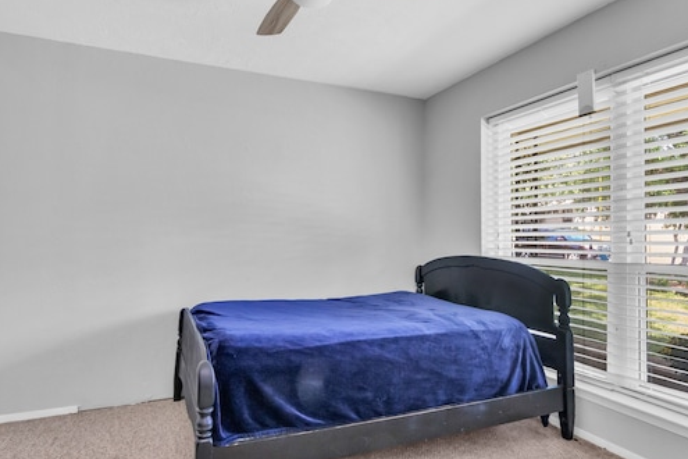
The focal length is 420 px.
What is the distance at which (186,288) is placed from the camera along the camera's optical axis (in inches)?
119

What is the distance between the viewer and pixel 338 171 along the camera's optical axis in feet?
11.9

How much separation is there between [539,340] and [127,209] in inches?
111

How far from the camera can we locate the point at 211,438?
5.19 feet

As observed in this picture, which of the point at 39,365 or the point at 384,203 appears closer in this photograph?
the point at 39,365

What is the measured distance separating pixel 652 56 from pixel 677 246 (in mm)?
967

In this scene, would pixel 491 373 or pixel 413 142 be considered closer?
pixel 491 373

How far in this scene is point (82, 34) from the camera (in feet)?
8.60

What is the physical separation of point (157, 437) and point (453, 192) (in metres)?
2.79

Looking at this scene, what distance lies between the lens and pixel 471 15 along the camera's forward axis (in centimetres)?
249

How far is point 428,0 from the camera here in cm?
232

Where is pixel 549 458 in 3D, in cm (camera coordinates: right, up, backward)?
(105, -118, -220)

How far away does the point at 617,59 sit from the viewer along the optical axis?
7.75ft

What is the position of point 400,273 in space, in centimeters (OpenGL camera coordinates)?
(51, -40, -386)

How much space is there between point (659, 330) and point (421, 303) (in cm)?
126

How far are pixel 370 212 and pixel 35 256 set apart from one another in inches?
98.5

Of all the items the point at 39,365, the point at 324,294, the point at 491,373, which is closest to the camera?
the point at 491,373

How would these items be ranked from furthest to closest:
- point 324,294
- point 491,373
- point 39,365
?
1. point 324,294
2. point 39,365
3. point 491,373

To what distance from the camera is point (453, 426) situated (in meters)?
2.09

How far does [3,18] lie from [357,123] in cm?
251

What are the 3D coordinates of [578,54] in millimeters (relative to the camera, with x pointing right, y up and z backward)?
(1394, 1038, -2574)

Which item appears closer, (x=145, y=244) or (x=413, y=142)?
(x=145, y=244)

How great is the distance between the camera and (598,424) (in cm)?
236
